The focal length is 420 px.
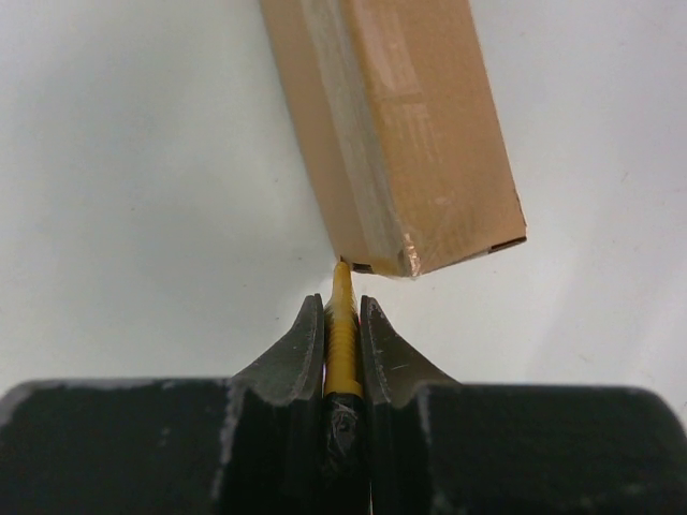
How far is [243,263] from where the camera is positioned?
220 mm

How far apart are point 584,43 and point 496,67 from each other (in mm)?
74

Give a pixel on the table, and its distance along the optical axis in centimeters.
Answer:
(128, 160), 20.7 centimeters

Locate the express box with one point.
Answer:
[396, 129]

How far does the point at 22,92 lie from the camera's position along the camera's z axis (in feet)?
0.633

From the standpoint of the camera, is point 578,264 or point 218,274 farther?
point 578,264

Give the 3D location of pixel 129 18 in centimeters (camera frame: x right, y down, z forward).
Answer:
(-10.5, -11.8, 20.5)

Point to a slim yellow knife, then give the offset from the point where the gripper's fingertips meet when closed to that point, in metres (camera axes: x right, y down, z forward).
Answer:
(341, 341), offset (0.001, 0.006, -0.036)

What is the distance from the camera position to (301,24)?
17.7 centimetres

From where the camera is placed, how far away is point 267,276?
0.733 feet

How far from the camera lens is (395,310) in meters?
0.246

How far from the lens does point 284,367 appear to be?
0.282ft

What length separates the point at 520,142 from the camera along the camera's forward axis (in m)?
0.264

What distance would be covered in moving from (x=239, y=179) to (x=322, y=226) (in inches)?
1.97

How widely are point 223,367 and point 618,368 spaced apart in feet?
0.900

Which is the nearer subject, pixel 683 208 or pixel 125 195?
pixel 125 195

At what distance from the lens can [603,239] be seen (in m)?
0.288

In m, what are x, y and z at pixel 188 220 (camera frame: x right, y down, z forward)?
(-0.079, -0.019, 0.214)

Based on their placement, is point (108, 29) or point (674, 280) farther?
point (674, 280)

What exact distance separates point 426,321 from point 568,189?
134mm
